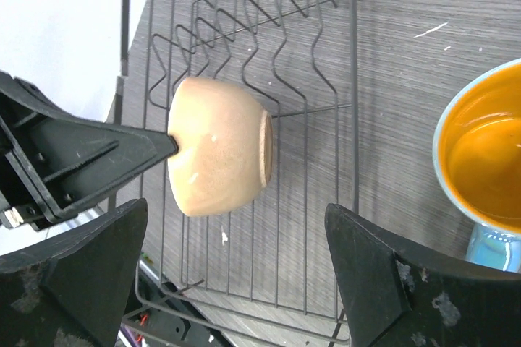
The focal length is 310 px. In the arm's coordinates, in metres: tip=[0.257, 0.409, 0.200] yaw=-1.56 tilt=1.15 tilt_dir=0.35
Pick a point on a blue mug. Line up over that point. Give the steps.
Blue mug: at (488, 148)
Where the gripper would land: (350, 218)
Error right in the picture ≈ 0.109 m
Error up in the picture ≈ 0.052 m
Picture right, in the arm's axes = (cos(yaw), sin(yaw)) = (cos(-1.56), sin(-1.56)) = (0.011, -1.000)
Picture up, in the arm's axes = (-sin(yaw), cos(yaw)) = (1.000, 0.011)
Move = error right * picture right + error up * picture up = 0.109 * (0.011, -1.000) + 0.052 * (1.000, 0.011) = (0.053, -0.108) m
Target = tip + move = (0.257, 0.409) + (0.053, -0.108) = (0.310, 0.301) m
Distance to move = sqrt(0.053^2 + (-0.108)^2) = 0.120 m
Lined up before moving (within 0.02 m)? 0.120 >= 0.02, so no
